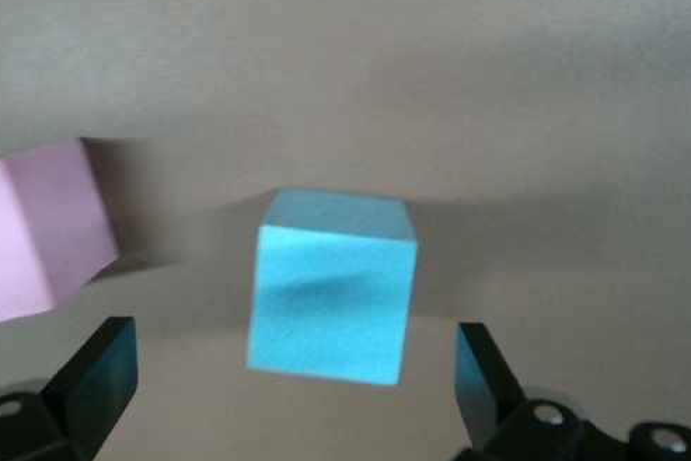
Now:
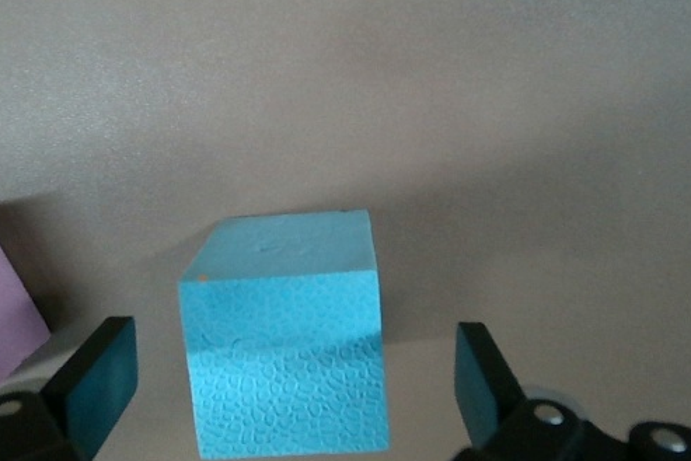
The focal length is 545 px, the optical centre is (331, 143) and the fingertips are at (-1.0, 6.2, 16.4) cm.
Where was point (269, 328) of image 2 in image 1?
[325, 273]
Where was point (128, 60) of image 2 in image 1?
[229, 44]
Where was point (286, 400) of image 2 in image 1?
[327, 330]
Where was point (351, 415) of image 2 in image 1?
[374, 351]
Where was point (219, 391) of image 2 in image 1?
[276, 315]
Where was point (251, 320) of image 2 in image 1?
[313, 263]
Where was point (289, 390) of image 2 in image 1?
[331, 323]
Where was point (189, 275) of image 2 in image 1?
[270, 220]
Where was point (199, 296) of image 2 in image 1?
[276, 238]
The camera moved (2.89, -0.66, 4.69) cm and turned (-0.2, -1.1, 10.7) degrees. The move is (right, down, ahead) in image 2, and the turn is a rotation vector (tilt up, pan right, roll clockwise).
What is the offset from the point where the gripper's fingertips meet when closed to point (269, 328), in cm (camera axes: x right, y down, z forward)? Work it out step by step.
Same point in image 1: (325, 273)
Lens distortion: small
With the camera's turn undone = (325, 273) rotated by (0.2, 1.1, -10.7) degrees = (359, 269)
Disparity in x = 359 - 269 = 90 px
Pixels from centre = 359 - 331 = 28 px
Depth = (focal length * move right - pixels from centre * move ahead) / disparity = (545 * 2.89 - 28 * 4.69) / 90 = (1575.05 - 131.32) / 90 = 1443.73 / 90 = 16.0 cm
Right of the camera = (x - centre x) * depth / focal length = (269 - 331) * 16.0 / 545 = -1.8 cm
Down from the camera = (y - centre y) * depth / focal length = (328 - 143) * 16.0 / 545 = 5.4 cm
Offset = (right, down, depth) - fingertips = (-1.8, 5.4, 16.0) - (-1.0, 6.2, 16.4) = (-0.8, -0.8, -0.4) cm
Between the fingers? yes
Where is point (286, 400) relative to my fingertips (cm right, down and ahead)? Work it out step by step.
Same point in image 1: (327, 330)
Lens distortion: small
With the camera's turn undone = (327, 330) rotated by (0.2, 1.1, -10.7) degrees = (372, 325)
Disparity in x = 372 - 286 = 86 px
Pixels from centre = 372 - 331 = 41 px
Depth = (focal length * move right - pixels from centre * move ahead) / disparity = (545 * 2.89 - 41 * 4.69) / 86 = (1575.05 - 192.29) / 86 = 1382.76 / 86 = 16.1 cm
Right of the camera = (x - centre x) * depth / focal length = (286 - 331) * 16.1 / 545 = -1.3 cm
Down from the camera = (y - centre y) * depth / focal length = (400 - 143) * 16.1 / 545 = 7.6 cm
Offset = (right, down, depth) - fingertips = (-1.3, 7.6, 16.1) - (-1.0, 6.2, 16.4) = (-0.3, 1.4, -0.3) cm
Between the fingers? maybe
